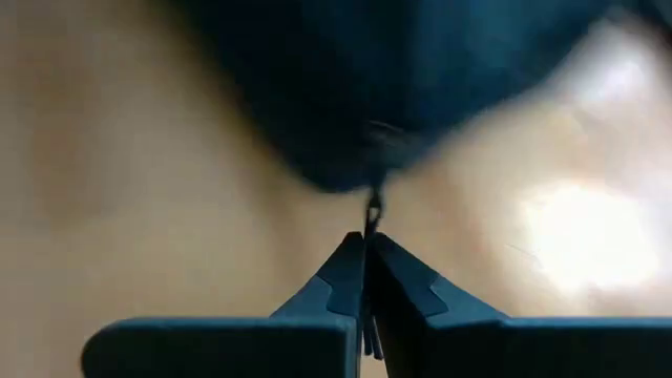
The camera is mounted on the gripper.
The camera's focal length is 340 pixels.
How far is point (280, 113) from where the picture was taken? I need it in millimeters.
181 mm.

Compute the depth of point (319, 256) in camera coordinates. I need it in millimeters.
165 mm.

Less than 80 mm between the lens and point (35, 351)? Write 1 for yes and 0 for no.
0

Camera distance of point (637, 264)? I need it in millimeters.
248 mm.

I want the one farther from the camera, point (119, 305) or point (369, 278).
Point (119, 305).

